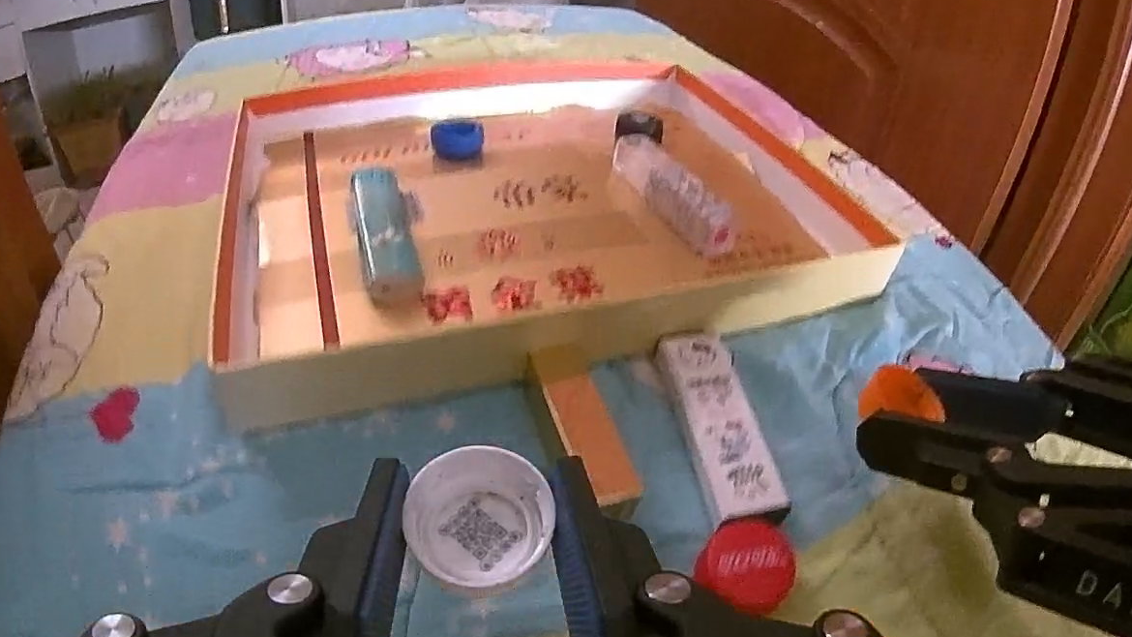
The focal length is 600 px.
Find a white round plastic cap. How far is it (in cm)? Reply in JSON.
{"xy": [478, 516], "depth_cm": 11.5}
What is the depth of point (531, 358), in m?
0.200
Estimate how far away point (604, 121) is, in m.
0.371
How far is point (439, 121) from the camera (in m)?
0.362
